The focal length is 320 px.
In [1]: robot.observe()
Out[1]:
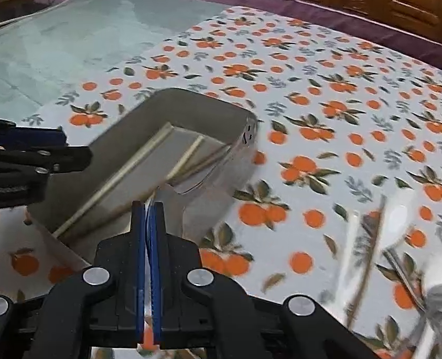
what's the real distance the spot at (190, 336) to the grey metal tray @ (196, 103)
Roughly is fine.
~29 cm.
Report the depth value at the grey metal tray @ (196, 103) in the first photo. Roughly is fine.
~34 cm.
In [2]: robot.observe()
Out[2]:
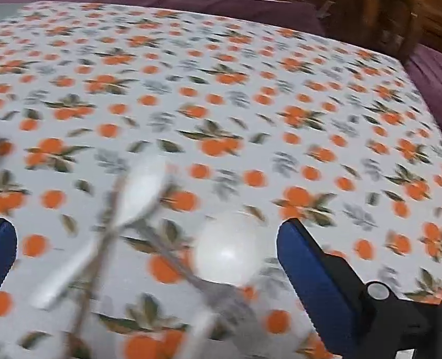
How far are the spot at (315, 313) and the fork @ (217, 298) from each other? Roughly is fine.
~15 cm.
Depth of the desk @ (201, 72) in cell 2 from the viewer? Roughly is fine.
~43 cm.
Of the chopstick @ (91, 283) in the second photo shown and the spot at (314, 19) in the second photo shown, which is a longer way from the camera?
The spot at (314, 19) in the second photo shown.
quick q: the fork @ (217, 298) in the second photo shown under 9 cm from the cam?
No.
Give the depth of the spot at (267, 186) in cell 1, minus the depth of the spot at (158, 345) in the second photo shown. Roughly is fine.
13 cm.
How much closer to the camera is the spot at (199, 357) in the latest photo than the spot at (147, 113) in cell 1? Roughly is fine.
14 cm.
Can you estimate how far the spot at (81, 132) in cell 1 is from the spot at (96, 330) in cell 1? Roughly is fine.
~34 cm.
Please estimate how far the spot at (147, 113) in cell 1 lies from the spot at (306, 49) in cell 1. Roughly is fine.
~36 cm.
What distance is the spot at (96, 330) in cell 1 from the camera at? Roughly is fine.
~7 cm.
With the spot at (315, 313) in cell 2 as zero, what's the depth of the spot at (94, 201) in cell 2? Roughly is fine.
~17 cm.
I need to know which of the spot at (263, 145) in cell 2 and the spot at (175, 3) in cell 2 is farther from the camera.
The spot at (175, 3) in cell 2.
